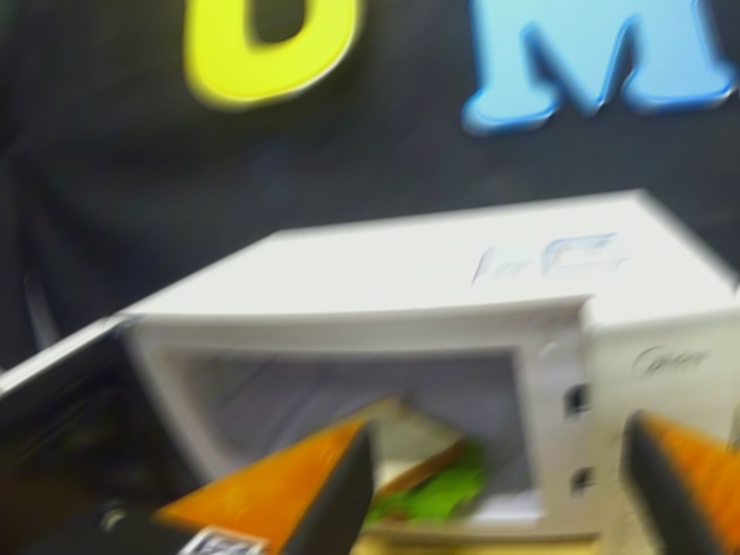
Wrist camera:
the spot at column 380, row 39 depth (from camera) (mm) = 579
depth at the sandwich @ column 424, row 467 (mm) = 340
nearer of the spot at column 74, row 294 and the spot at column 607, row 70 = spot at column 607, row 70
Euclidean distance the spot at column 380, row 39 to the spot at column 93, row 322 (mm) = 817
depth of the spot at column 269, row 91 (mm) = 641
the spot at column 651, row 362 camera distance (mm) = 203
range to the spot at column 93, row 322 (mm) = 917
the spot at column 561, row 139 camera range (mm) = 540
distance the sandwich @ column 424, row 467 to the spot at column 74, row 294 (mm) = 882
